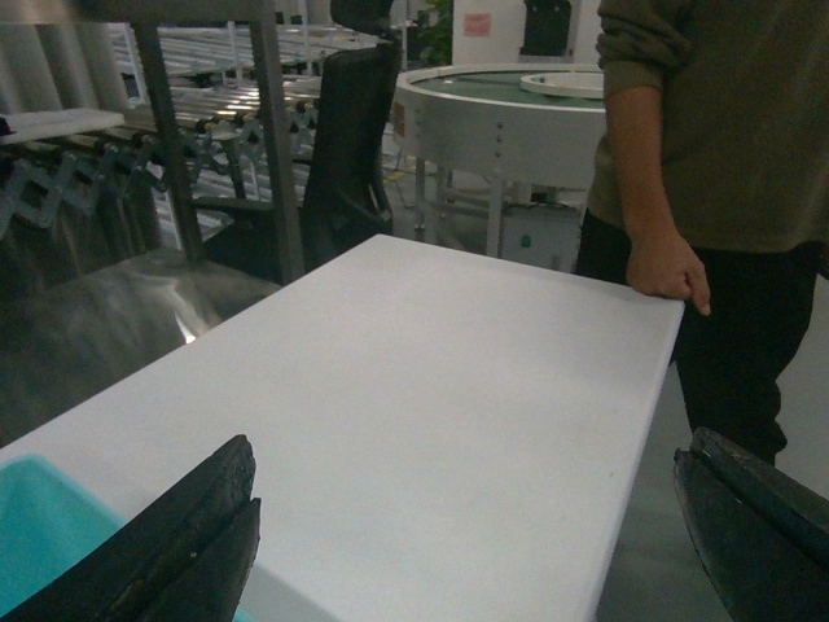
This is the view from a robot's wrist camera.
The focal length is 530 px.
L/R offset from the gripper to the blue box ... left by 0.24 m
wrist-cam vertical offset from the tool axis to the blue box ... down by 0.20 m
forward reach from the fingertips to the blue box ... 0.14 m
